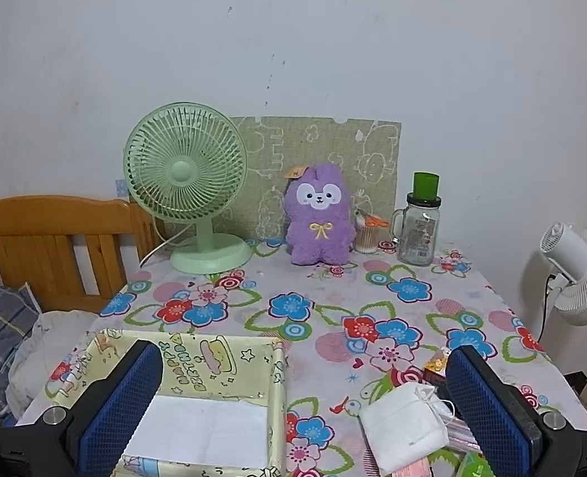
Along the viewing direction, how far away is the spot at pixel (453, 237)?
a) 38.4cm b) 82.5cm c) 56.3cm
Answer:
b
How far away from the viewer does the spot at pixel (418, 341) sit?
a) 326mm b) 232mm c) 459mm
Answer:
c
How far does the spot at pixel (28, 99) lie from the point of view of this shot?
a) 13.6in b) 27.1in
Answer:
b
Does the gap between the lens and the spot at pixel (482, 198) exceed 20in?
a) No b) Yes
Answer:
b
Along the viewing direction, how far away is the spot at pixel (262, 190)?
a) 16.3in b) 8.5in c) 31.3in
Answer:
c
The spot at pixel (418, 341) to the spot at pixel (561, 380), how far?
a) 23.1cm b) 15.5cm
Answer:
a
